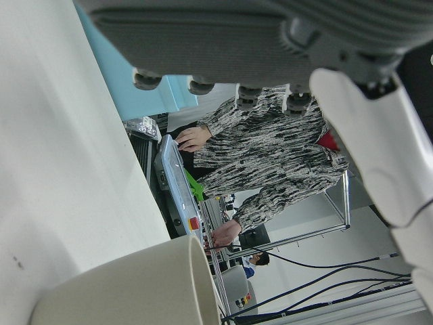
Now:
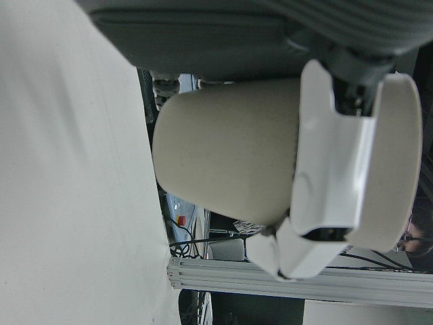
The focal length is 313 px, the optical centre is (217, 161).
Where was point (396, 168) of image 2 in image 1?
out of view
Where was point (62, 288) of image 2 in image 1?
out of view
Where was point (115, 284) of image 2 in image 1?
out of view
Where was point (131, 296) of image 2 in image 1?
out of view
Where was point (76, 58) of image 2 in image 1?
[106, 222]
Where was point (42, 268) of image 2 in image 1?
out of view
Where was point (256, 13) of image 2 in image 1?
on the gripper
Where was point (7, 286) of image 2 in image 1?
out of view
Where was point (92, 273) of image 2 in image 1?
out of view
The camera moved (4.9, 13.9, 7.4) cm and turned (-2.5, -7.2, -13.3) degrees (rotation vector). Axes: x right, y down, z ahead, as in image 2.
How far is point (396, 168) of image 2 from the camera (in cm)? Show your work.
Same point in image 1: out of view, so can't triangulate
Estimated depth ~ 9.0 cm
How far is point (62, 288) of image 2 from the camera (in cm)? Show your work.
Same point in image 1: out of view, so can't triangulate
Estimated depth ~ 31.5 cm
